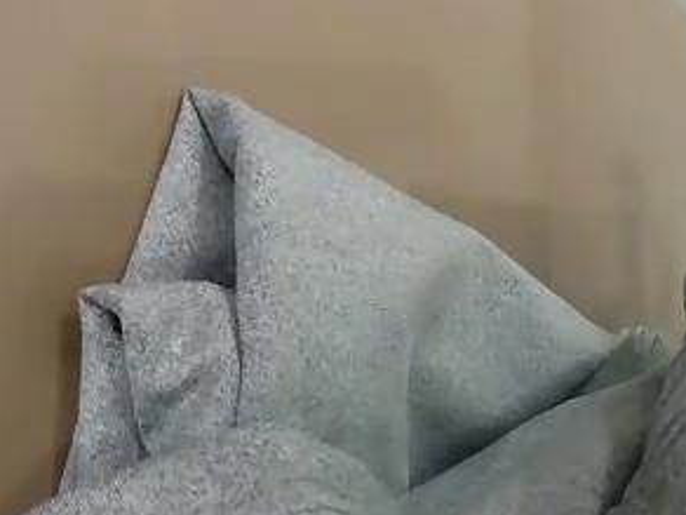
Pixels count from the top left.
the surface at (x=370, y=95) further from lens than the surface at (x=510, y=106)

No

